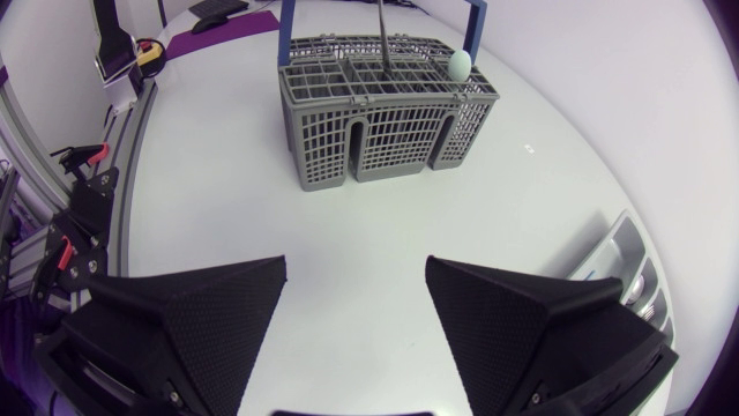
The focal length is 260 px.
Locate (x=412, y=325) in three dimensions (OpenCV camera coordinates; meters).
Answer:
(0.049, 0.120, 0.217)

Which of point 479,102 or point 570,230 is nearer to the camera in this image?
point 479,102

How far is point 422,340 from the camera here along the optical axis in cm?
20.9

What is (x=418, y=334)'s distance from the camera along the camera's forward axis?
0.695 feet

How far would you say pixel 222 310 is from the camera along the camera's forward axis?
0.185 feet

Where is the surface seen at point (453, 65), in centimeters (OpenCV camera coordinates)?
(9.6, -13.2, 23.2)

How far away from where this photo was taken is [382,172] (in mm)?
300

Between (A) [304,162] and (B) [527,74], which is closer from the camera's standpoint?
(A) [304,162]

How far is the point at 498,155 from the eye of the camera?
363mm

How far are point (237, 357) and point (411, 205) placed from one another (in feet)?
0.836

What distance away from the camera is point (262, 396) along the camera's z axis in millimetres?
164

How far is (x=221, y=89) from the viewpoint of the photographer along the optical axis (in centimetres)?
40.1

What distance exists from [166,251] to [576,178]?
2.088ft

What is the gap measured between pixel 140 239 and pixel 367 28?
705mm

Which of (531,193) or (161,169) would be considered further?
(531,193)

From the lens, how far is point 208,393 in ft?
0.141

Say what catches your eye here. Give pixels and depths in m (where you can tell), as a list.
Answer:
- thin utensil [385, 49]
- basket [381, 127]: 0.244 m

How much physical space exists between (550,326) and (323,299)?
0.211 metres
